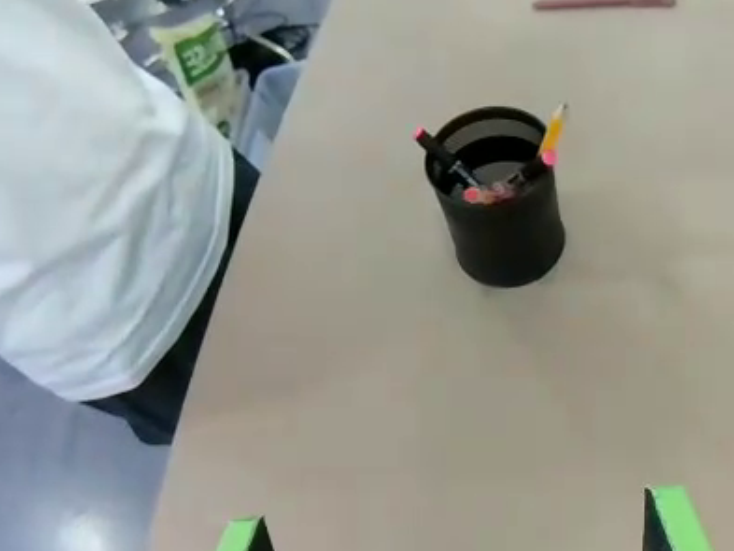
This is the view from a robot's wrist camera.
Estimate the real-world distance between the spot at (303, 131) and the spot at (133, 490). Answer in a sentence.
It's about 1316 mm.

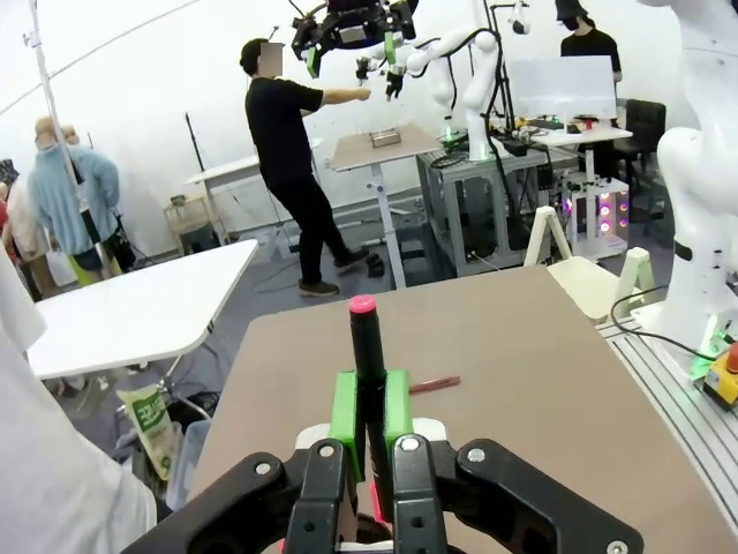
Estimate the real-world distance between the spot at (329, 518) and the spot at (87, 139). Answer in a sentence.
It's about 4986 mm.

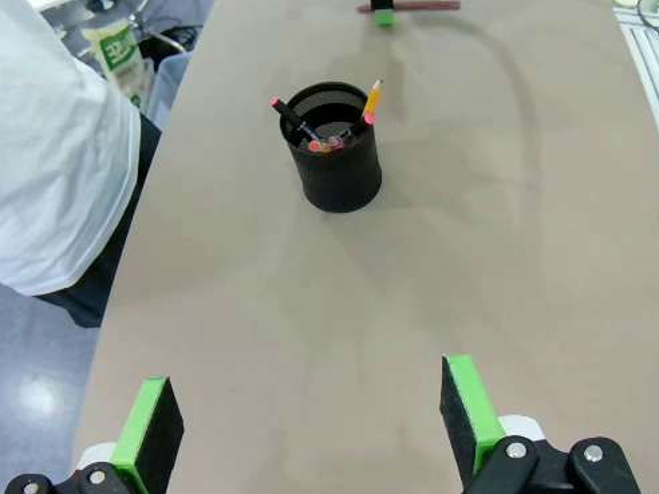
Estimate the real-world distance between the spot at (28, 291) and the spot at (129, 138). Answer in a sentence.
It's about 283 mm.

